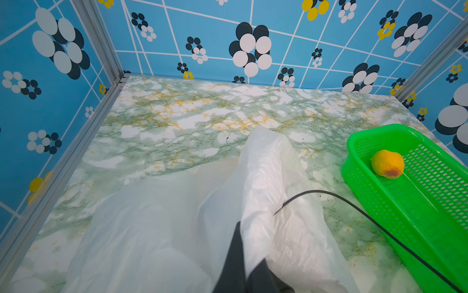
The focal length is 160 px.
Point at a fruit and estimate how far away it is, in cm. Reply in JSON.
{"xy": [387, 161], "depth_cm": 40.8}
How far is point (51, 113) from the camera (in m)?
0.369
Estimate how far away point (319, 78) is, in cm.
68.1
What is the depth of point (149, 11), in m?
0.468
